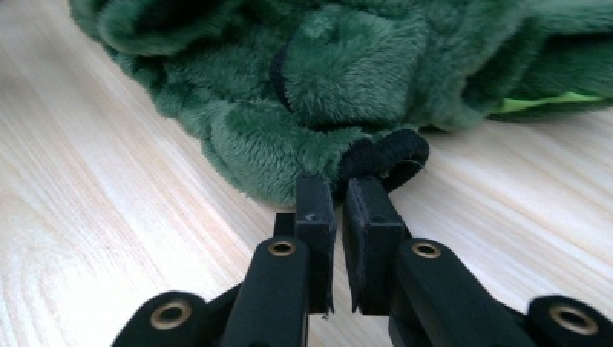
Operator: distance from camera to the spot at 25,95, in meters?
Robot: approx. 0.197 meters
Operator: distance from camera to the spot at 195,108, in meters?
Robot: approx. 0.136 meters
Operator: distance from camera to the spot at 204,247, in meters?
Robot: approx. 0.138 meters
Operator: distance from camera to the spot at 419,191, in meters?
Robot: approx. 0.145 meters
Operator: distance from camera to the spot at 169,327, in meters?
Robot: approx. 0.052 meters
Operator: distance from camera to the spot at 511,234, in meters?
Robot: approx. 0.132 meters
